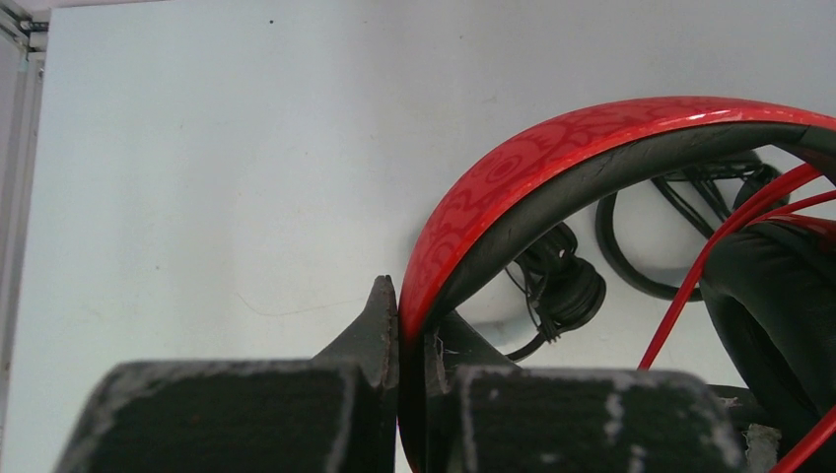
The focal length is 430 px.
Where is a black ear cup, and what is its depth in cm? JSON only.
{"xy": [767, 285], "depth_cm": 11.9}
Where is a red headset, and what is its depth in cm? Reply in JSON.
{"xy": [610, 145], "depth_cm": 8.8}
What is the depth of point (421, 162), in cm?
48.0
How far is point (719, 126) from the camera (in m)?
0.089
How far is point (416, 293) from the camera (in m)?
0.101
